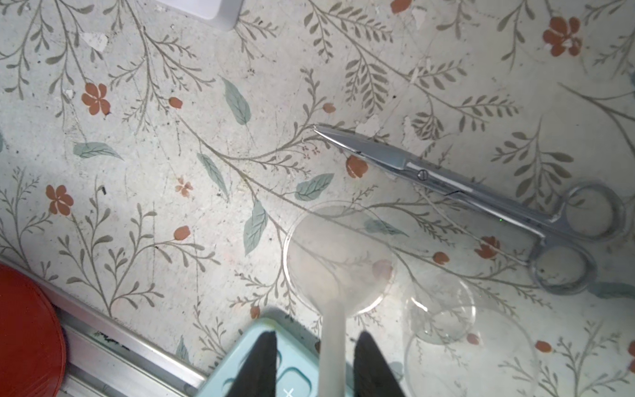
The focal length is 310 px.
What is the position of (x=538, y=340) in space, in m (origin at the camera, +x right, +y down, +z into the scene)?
(0.120, 0.071, 0.175)

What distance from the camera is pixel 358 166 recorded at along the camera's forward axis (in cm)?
16.7

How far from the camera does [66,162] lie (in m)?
0.184

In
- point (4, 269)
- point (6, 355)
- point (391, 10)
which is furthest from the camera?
point (4, 269)

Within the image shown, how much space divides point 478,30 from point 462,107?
0.036 metres

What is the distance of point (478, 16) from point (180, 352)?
24.5cm

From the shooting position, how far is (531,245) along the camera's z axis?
0.166 metres

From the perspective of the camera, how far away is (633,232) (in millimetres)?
160

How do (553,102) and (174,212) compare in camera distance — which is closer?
(553,102)

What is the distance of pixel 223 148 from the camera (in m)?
0.172

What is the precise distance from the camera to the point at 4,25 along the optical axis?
171mm

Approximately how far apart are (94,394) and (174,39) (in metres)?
0.218

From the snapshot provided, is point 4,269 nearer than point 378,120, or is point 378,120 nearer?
point 378,120

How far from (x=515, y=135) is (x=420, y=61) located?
6.0cm

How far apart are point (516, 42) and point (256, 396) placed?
0.176m

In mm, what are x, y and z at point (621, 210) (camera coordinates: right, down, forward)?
(154, 5, 158)

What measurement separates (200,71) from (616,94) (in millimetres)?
212

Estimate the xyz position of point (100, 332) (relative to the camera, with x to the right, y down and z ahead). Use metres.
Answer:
(-0.139, 0.080, 0.205)

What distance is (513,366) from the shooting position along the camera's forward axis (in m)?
0.179

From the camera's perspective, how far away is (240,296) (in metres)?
0.188

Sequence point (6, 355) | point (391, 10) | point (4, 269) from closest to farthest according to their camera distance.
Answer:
point (391, 10) → point (6, 355) → point (4, 269)

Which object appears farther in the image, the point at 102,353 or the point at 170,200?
the point at 102,353

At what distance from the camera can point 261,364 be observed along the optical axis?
0.081m
